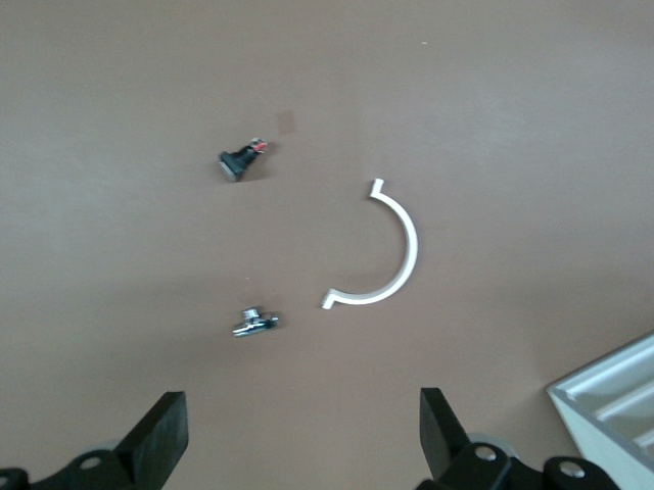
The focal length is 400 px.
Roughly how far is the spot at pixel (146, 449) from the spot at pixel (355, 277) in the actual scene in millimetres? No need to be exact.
about 448 millimetres
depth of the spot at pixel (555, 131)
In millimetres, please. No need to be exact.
about 538 millimetres
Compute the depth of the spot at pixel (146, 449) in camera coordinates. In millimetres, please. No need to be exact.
about 118 millimetres
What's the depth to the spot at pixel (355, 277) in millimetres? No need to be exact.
about 557 millimetres
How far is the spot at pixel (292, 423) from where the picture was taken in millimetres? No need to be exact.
about 579 millimetres
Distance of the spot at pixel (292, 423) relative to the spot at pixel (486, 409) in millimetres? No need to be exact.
about 288 millimetres
